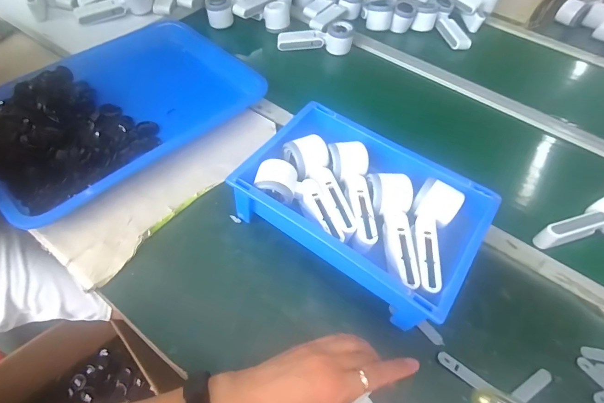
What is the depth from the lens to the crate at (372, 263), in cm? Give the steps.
Edges: (238, 165), (465, 279)
Real size parallel to the image plane ≈ 36.0 cm
Size in pixels = √((465 − 238)² + (279 − 165)²) = 254 px
Focal length ≈ 350 px
Depth = focal length × real size / size in pixels = 350 × 36.0 / 254 = 49.6 cm
